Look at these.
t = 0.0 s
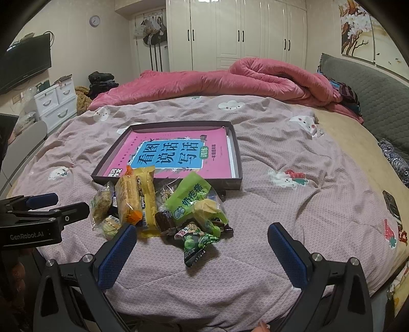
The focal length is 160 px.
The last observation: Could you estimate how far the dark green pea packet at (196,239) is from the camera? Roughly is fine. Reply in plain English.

Approximately 18 centimetres.

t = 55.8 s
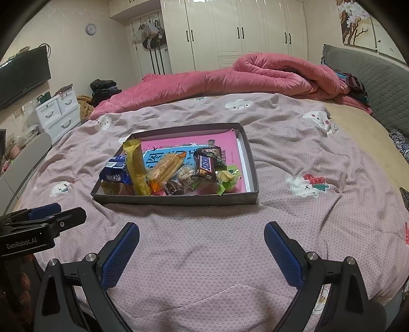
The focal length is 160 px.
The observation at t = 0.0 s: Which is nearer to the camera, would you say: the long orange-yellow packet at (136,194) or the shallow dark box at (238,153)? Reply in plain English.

The long orange-yellow packet sits closer.

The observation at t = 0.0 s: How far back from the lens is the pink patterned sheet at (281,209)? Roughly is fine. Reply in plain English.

The pink patterned sheet at (281,209) sits about 23 centimetres away.

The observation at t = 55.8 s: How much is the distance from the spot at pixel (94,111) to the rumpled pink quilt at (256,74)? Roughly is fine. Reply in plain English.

I'd say 91 centimetres.

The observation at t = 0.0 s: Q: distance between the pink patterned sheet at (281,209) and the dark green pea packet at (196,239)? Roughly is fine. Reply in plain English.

About 15 centimetres.

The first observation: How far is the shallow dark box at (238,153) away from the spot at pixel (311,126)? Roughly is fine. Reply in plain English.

About 34 centimetres.

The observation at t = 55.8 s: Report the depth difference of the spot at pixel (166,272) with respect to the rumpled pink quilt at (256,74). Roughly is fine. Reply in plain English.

-50 centimetres, approximately.

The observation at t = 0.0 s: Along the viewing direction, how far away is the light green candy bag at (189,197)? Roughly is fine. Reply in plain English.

It's roughly 23 centimetres from the lens.

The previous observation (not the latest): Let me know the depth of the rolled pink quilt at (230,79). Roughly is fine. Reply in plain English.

Around 71 centimetres.

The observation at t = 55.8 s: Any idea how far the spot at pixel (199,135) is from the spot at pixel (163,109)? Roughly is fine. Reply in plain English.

Somewhere around 25 centimetres.

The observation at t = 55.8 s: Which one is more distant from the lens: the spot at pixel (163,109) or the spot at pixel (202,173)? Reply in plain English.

The spot at pixel (163,109) is more distant.

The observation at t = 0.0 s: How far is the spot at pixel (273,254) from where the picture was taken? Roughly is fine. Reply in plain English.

The depth is 18 centimetres.

